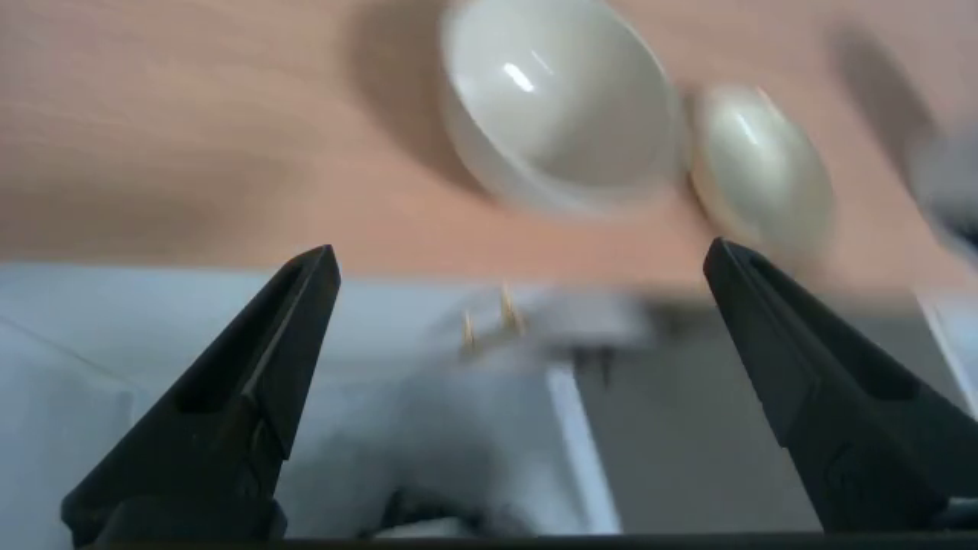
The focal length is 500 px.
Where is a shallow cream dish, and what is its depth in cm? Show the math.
Location: (760, 165)
Edge pixels: (692, 111), (824, 243)
Apparent size = √((824 - 692)² + (243 - 111)²) = 187 px
Real size ≈ 13.3 cm
Depth = focal length × real size / apparent size = 500 × 13.3 / 187 = 35.6 cm
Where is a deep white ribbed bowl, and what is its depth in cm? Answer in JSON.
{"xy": [558, 100], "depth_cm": 30.6}
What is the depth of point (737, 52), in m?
0.396
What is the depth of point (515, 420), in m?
1.087
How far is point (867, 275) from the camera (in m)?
0.368
